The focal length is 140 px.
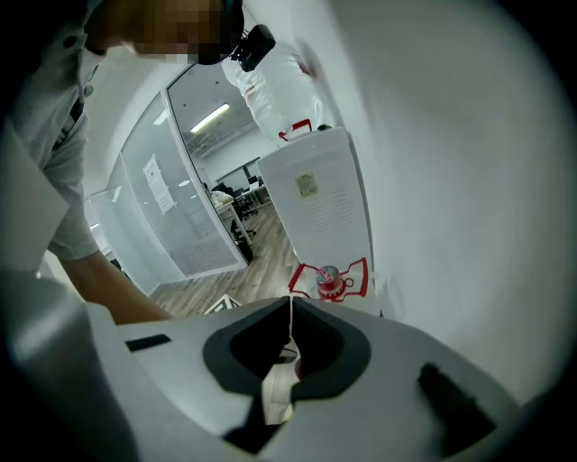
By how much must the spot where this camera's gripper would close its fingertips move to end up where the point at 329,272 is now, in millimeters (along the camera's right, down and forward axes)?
(99, 52, 205)

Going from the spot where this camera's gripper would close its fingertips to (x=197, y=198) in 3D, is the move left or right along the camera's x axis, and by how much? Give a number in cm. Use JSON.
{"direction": "left", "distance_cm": 95.1}

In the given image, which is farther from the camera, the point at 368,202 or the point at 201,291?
the point at 201,291

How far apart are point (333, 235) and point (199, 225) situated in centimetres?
148.8

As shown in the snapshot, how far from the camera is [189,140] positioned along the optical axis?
2.876m

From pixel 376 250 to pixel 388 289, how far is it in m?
0.134

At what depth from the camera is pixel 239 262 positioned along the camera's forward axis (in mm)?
1509

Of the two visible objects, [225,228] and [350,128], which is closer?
[350,128]

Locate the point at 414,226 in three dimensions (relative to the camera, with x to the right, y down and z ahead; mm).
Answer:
(206, -2, 183)

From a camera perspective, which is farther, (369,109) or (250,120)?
(250,120)

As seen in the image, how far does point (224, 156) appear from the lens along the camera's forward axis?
3.625 meters

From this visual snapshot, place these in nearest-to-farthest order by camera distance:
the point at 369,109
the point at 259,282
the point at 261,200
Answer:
the point at 369,109, the point at 259,282, the point at 261,200

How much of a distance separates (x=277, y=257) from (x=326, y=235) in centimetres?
109.1

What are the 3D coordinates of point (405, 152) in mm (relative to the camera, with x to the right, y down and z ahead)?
(163, -109, 146)

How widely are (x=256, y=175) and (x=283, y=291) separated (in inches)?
143.96

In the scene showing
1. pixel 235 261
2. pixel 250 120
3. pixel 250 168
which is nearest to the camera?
pixel 235 261

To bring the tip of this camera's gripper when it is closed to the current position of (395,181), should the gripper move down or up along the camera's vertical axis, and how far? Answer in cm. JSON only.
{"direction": "up", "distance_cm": 13.6}

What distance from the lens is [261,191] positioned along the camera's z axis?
4.249 m

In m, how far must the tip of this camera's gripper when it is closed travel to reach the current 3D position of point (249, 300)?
1.116

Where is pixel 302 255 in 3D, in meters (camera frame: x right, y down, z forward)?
(0.042, 0.100, 0.488)

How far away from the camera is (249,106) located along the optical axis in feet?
1.233

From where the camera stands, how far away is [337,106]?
294 mm

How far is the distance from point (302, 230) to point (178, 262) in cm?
218.7

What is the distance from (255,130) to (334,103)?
12.908ft

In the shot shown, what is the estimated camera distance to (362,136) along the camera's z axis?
9.95 inches

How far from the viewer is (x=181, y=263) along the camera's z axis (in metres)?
1.695

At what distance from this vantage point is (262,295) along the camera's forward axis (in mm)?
1022
